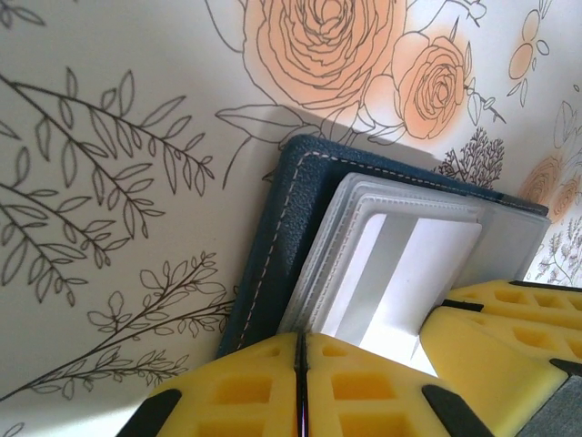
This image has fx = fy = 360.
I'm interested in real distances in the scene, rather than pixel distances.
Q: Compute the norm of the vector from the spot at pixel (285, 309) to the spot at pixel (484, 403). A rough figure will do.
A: 0.06 m
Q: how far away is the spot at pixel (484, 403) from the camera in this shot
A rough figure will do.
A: 0.10 m
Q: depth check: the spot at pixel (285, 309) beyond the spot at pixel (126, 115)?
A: yes
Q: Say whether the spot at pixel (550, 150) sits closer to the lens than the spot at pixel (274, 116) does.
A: no
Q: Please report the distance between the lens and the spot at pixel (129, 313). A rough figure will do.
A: 0.07 m
